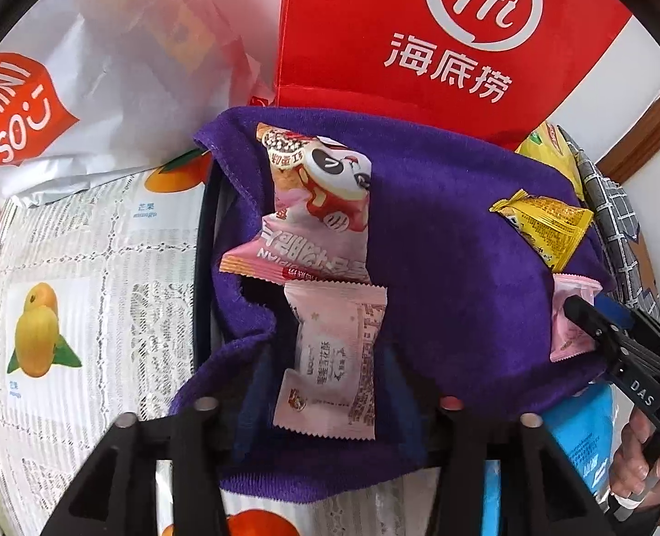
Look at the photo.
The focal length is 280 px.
### Depth reading at the yellow packet at (546, 228), in centimetres?
18.0 centimeters

### The surface at (463, 231) is how far from the purple towel at (448, 244), in centimetres?
2.2 centimeters

### What is the Euclidean distance between the pale pink snack packet at (333, 354) and the yellow packet at (546, 228), in centimetres?
19.9 centimeters

### Distance from camera to the purple towel at (448, 244) minus distance to the surface at (381, 50): what is it, in centimetres?
5.1 centimeters

### Can you tell how far the surface at (270, 228) is from the camera, in centimetres?
12.5 centimeters

